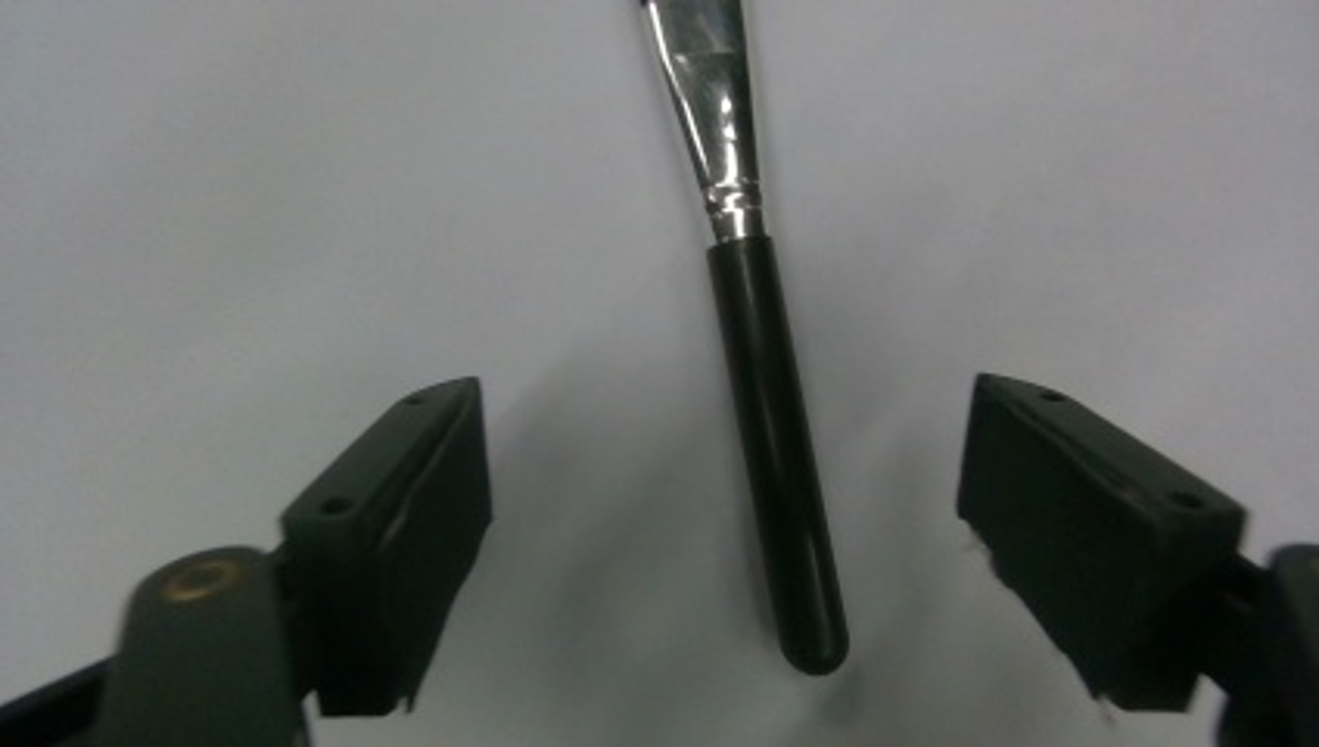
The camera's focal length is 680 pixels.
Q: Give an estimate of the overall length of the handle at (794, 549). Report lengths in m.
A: I'd say 0.074 m.
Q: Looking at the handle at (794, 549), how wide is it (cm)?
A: 1.0 cm or so.
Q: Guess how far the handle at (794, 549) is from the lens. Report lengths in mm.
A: It's roughly 112 mm from the lens.
